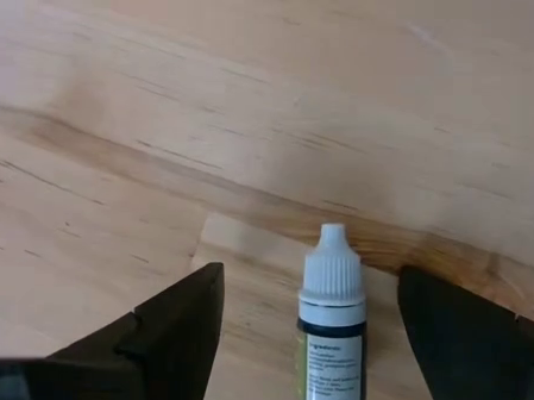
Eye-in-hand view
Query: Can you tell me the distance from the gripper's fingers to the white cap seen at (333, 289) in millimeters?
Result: Approximately 10 millimetres.
